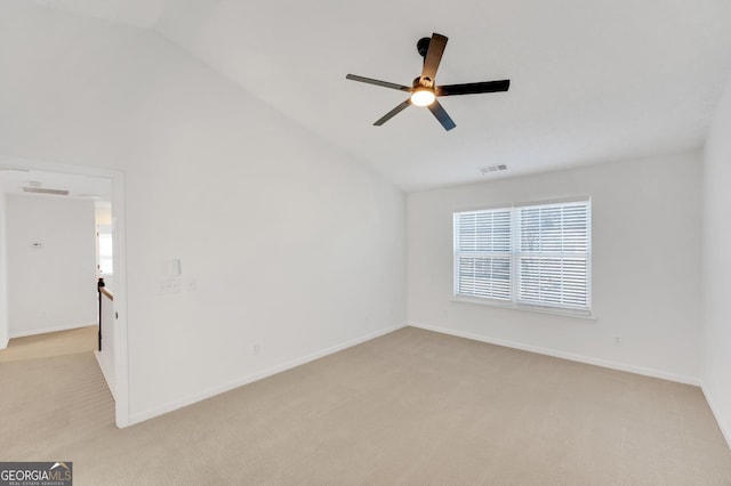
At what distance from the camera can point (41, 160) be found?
238cm

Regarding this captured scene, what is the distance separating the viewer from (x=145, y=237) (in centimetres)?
282

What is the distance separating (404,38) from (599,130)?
225 centimetres

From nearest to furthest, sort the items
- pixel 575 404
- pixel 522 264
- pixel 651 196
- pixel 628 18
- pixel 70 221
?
pixel 628 18, pixel 575 404, pixel 651 196, pixel 522 264, pixel 70 221

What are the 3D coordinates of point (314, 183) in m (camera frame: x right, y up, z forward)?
(-0.69, 0.81, 4.25)

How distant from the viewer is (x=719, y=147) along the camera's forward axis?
270 cm

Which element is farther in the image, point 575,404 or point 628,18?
point 575,404

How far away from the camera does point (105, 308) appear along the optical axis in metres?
4.14

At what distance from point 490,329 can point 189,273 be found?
4.29 metres

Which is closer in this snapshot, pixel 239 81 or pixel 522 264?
pixel 239 81

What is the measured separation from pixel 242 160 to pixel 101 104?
1228 mm

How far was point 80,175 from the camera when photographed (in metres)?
2.59

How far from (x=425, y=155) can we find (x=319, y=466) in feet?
12.0

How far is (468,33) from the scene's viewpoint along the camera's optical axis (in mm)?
2316

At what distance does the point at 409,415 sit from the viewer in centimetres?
284

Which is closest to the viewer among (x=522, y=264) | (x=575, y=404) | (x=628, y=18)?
(x=628, y=18)

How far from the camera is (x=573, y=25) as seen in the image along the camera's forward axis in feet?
6.88

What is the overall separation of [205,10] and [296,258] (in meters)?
2.60

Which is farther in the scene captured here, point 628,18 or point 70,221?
point 70,221

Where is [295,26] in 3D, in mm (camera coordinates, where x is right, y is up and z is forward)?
(-574, 1768, 2564)

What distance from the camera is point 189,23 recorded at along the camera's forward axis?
2734 millimetres

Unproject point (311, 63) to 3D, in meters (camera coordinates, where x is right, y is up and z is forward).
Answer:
(-0.50, 1.67, 2.92)

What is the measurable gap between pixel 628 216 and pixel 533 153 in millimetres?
1349
